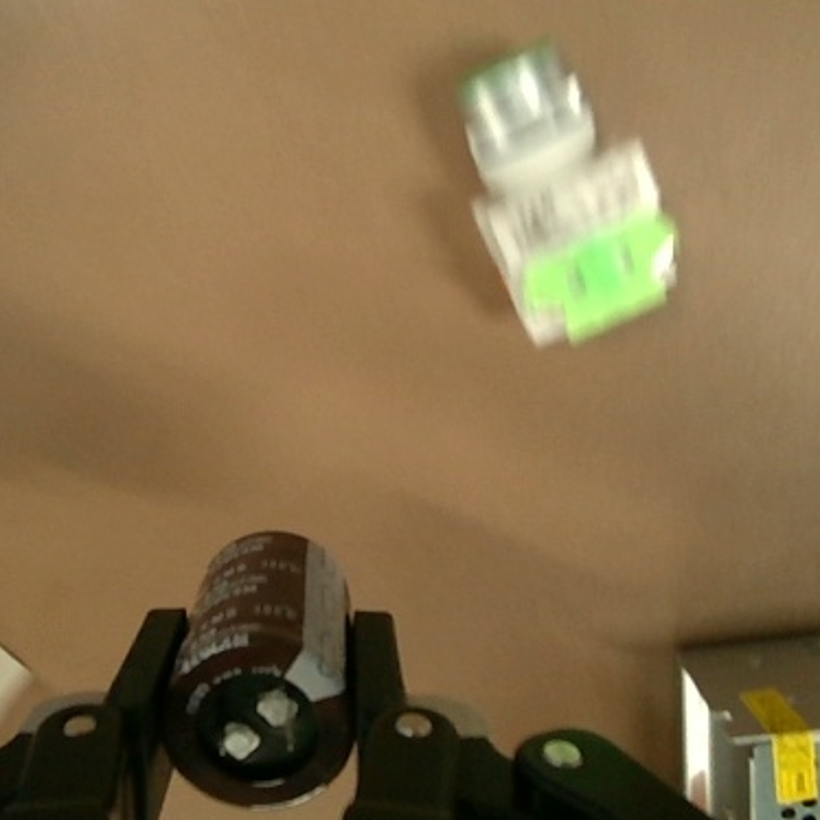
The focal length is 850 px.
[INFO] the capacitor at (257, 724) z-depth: 131 millimeters
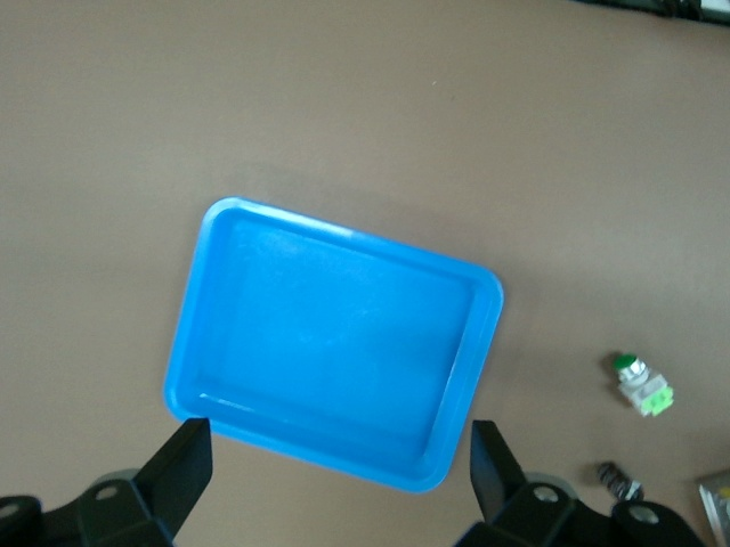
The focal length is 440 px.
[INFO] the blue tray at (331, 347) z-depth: 512 millimeters
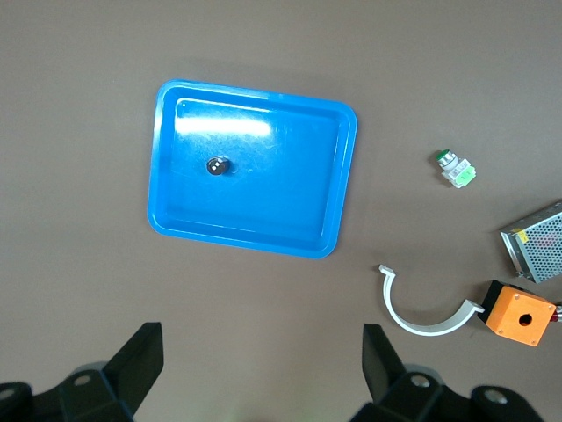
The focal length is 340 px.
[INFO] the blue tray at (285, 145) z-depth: 589 millimeters
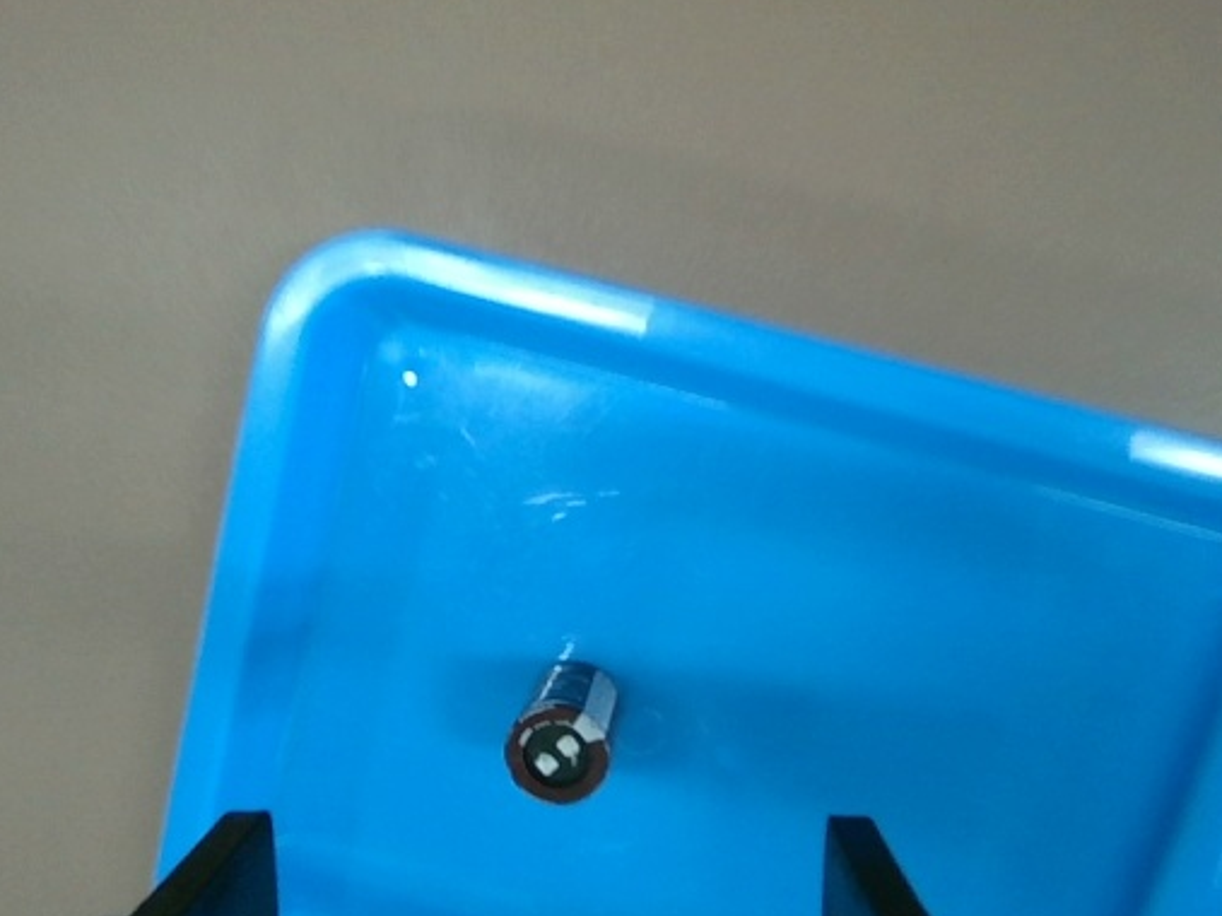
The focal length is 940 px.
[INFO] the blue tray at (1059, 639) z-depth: 290 millimeters
